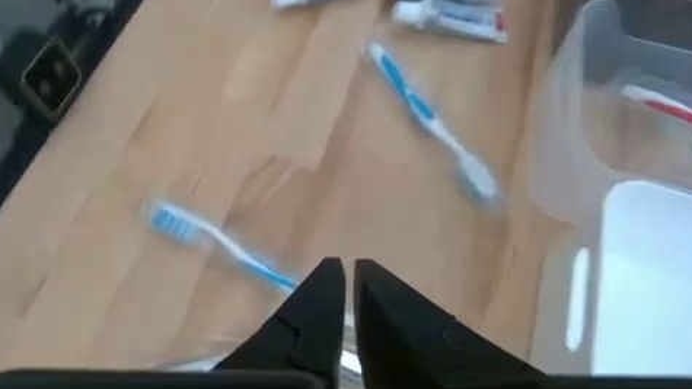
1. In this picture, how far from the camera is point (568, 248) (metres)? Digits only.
0.316
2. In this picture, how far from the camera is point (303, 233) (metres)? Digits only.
0.312
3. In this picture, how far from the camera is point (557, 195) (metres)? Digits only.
0.314
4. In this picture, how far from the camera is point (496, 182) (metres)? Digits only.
0.337
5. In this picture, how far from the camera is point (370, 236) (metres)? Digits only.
0.316
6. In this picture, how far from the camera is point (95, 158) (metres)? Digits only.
0.319
